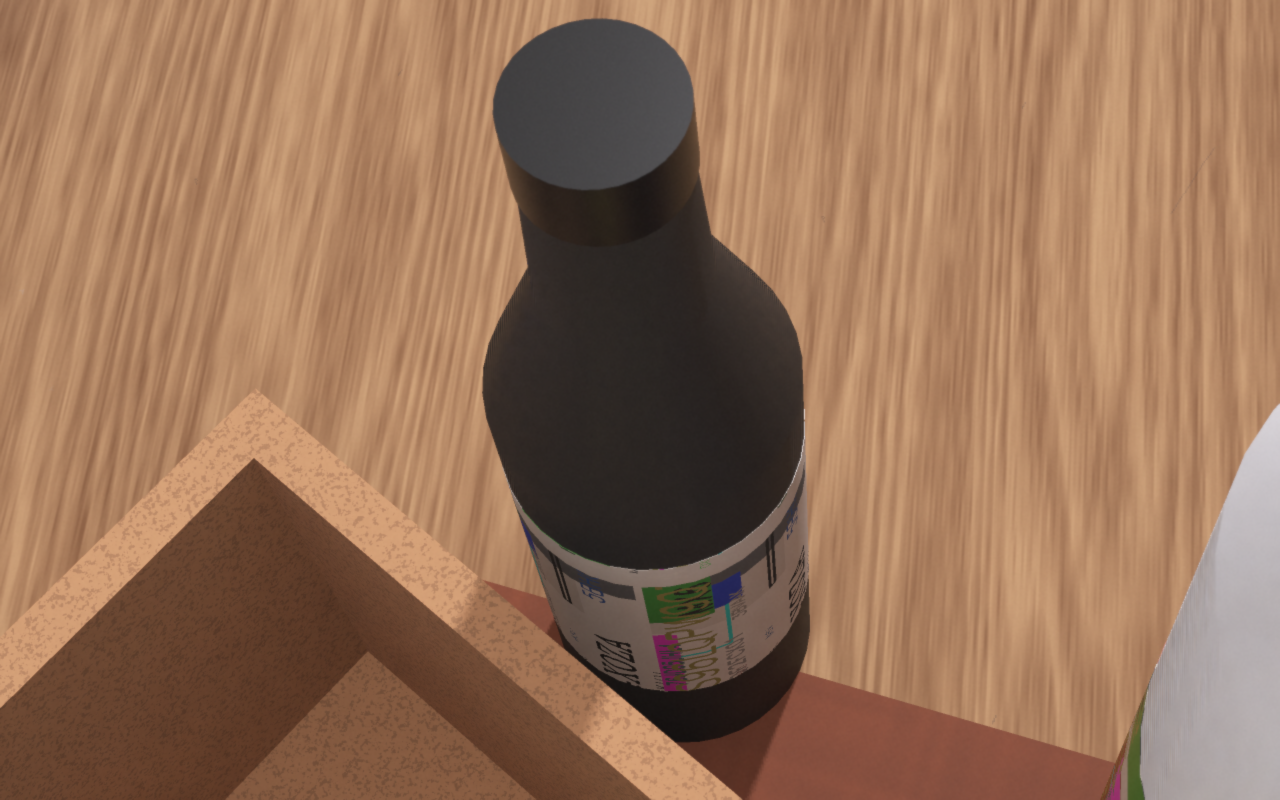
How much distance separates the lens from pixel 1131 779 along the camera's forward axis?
1.202ft

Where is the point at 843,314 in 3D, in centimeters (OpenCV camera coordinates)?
(5.2, -2.2, 56.9)

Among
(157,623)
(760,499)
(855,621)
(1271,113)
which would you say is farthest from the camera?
(1271,113)

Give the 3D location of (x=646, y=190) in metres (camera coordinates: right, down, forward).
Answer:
(0.001, -0.031, 0.325)

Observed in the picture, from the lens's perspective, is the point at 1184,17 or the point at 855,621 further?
the point at 1184,17

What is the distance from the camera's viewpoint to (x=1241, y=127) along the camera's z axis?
58.3 centimetres

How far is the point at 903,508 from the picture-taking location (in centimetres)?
54.5

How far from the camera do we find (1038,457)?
21.56 inches

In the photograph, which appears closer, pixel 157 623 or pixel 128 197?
pixel 157 623

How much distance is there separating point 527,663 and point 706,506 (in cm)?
4.5

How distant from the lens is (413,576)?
41.7cm

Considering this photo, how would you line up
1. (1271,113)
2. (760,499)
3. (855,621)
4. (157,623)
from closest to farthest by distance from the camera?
(760,499)
(157,623)
(855,621)
(1271,113)

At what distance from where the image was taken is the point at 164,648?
45.0 cm

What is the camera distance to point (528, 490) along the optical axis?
0.41 metres

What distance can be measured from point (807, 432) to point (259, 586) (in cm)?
15.4

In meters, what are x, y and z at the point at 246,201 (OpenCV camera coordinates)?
(-0.106, -0.054, 0.597)

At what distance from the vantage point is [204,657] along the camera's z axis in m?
0.47

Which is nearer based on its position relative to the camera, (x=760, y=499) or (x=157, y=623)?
(x=760, y=499)

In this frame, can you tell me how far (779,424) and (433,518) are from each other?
17.3 cm

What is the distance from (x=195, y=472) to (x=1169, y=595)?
23.8 cm

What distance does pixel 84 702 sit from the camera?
1.435 ft

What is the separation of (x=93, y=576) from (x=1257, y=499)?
23.1 cm

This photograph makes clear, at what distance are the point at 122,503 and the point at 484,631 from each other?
0.18m
